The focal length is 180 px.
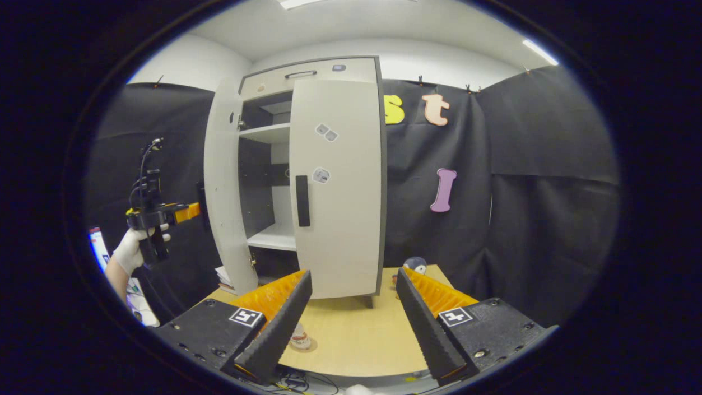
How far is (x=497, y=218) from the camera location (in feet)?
2.948

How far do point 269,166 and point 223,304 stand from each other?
80.5 centimetres

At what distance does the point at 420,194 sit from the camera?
1.058 metres

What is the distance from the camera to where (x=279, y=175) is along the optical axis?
802 mm

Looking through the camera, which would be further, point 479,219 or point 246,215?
point 479,219

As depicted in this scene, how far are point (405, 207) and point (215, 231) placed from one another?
999 millimetres

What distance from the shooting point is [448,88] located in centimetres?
91.1

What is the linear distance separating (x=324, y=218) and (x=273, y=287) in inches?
16.30

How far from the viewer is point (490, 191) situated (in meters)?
0.951

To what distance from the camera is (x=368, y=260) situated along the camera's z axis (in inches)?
22.00

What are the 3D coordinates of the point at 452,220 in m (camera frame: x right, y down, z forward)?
(0.672, 0.169, 1.043)

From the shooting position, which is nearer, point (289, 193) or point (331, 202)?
point (331, 202)

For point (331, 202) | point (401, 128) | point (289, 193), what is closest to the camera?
point (331, 202)

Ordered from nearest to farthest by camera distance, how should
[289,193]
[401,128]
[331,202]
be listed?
[331,202]
[289,193]
[401,128]

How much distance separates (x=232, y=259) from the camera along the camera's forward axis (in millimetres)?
467

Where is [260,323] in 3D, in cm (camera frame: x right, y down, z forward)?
(-4.5, 7.1, 5.8)

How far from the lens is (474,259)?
1.032 metres

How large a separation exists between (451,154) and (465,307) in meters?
1.149

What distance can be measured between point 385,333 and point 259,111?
1153 mm

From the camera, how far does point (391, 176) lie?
1071 millimetres

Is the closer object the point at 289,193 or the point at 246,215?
the point at 246,215

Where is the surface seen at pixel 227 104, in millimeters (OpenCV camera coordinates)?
(-392, -341, 392)

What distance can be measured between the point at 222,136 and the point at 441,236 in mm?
1299
